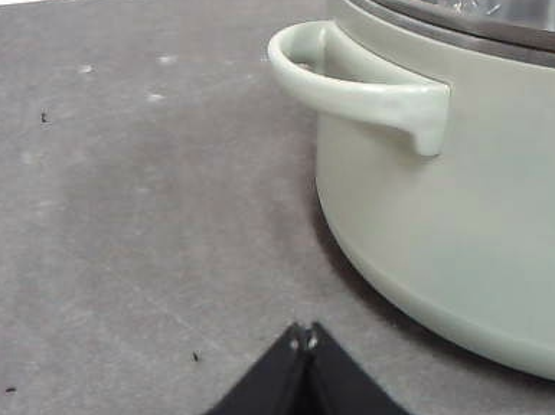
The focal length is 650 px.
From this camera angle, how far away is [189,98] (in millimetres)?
473

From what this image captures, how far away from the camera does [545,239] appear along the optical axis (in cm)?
19.8

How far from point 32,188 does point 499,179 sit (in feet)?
0.903

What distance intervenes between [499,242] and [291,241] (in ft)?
0.451

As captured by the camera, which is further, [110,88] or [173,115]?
[110,88]

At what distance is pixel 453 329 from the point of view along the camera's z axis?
0.240 meters

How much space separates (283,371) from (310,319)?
0.178m

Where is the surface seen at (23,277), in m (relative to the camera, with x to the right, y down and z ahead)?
(-0.119, 0.033, 0.314)

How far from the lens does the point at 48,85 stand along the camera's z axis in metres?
0.499

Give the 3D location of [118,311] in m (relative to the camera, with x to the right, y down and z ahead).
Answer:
(-0.070, 0.046, 0.292)

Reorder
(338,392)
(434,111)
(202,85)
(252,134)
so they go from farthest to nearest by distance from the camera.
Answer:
1. (202,85)
2. (252,134)
3. (434,111)
4. (338,392)

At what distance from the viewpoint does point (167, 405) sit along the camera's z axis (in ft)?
0.817

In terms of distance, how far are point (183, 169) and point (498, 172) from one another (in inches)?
9.05

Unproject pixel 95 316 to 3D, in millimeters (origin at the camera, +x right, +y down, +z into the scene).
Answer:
(-79, 48, 290)

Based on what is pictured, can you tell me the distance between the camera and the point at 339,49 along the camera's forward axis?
23.5 cm

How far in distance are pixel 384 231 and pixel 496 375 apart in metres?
0.073

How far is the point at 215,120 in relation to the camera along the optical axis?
44.3 centimetres

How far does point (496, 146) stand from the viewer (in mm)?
193

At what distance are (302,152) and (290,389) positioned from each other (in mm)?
306

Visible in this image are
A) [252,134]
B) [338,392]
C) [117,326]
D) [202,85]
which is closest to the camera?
[338,392]

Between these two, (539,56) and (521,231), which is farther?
(521,231)

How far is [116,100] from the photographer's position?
18.71 inches

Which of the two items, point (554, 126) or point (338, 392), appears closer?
point (338, 392)
